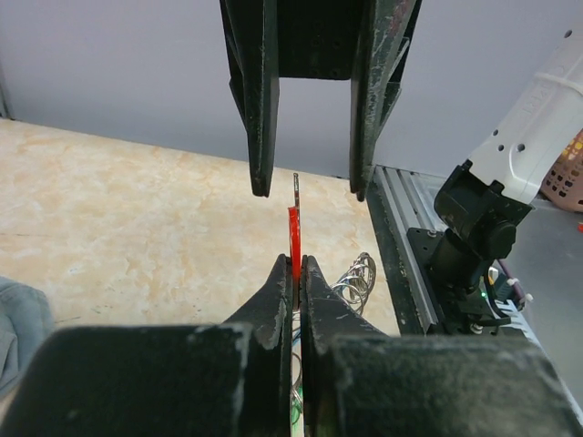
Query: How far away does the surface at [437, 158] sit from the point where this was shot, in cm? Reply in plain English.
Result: The estimated depth of the surface at [437, 158] from the camera is 71.0 centimetres.
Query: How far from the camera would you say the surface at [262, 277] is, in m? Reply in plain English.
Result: Seen from the camera, the surface at [262, 277] lies at a depth of 0.416 metres.
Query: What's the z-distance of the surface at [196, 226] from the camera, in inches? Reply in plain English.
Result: Seen from the camera, the surface at [196, 226] lies at a depth of 18.4 inches.
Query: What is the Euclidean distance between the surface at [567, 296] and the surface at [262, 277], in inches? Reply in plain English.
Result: The estimated distance from the surface at [262, 277] to the surface at [567, 296] is 16.6 inches.
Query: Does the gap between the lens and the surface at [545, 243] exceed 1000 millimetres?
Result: No.
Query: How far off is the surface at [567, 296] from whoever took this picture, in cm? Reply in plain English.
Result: The distance between the lens and the surface at [567, 296] is 48.7 centimetres.
